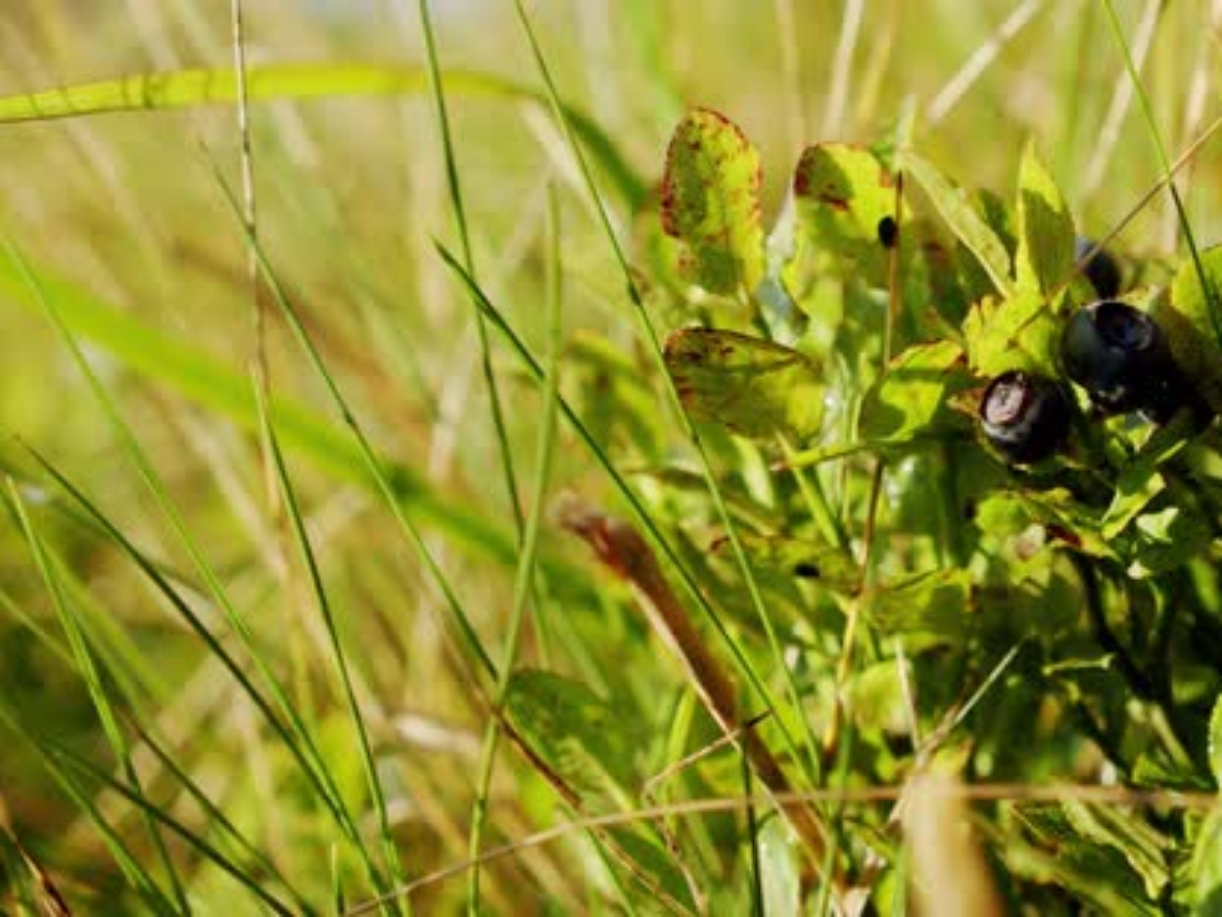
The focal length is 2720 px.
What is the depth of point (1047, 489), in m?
0.194
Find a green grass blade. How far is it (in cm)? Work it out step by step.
Location: (330, 627)
Edge pixels: (259, 380), (400, 880)
Size in pixels = √((400 - 259)² + (880 - 380)²) = 520 px
True size ≈ 3.8 cm
Depth = focal length × true size / size in pixels = 2720 × 3.8 / 520 = 19.9 cm
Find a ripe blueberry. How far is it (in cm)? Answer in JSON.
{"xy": [1123, 360], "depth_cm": 17.8}
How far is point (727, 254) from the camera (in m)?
0.203
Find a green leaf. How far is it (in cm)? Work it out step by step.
Location: (715, 204)
Edge pixels: (697, 110), (729, 295)
Size in pixels = √((729 - 697)² + (295 - 110)²) = 188 px
True size ≈ 1.4 cm
Depth = focal length × true size / size in pixels = 2720 × 1.4 / 188 = 20.3 cm
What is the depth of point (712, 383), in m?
0.197
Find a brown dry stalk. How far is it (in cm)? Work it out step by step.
Location: (688, 651)
Edge pixels: (568, 495), (826, 853)
Size in pixels = √((826 - 568)² + (853 - 495)²) = 441 px
True size ≈ 3.3 cm
Depth = focal length × true size / size in pixels = 2720 × 3.3 / 441 = 20.4 cm
